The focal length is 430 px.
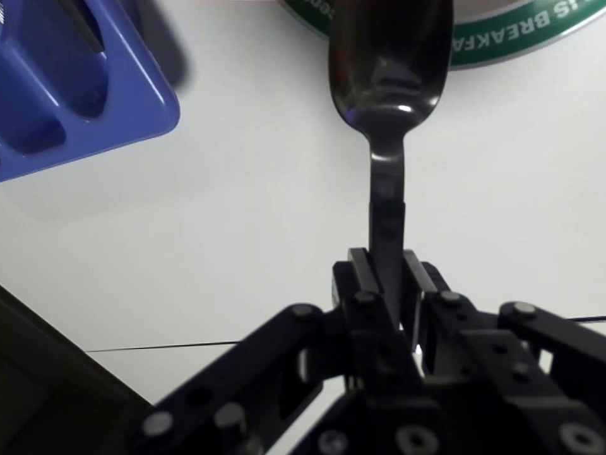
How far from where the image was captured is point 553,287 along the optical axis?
1.004 ft

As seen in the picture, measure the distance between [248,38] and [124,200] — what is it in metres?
0.186

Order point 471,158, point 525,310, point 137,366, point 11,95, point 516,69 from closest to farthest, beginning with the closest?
point 525,310
point 516,69
point 471,158
point 11,95
point 137,366

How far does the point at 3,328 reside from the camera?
4.977ft

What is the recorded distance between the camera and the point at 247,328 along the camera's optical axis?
449 mm

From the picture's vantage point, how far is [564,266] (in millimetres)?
290

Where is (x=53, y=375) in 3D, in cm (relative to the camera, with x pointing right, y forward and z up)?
(-99.5, 171.5, -59.0)

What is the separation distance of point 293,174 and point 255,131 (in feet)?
0.128

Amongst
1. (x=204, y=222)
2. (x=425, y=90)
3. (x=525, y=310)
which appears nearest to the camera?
(x=525, y=310)

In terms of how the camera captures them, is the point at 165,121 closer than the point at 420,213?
Yes

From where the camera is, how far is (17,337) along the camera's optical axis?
1539 millimetres

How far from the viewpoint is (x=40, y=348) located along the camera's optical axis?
156.1 cm

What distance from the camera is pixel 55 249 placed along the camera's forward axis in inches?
17.20

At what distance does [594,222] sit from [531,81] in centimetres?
10.5

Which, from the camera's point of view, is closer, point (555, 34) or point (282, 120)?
point (555, 34)

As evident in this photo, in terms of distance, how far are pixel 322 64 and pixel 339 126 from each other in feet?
0.128

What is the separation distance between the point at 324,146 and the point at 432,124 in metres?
0.066

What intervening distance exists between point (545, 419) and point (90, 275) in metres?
0.465

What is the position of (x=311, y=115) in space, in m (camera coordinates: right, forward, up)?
(0.005, 0.260, 0.068)

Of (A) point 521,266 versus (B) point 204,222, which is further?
(B) point 204,222

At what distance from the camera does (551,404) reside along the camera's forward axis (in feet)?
0.254

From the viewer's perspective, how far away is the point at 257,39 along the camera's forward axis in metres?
0.236

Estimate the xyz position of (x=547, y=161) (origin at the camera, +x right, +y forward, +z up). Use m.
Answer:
(0.137, 0.244, 0.037)
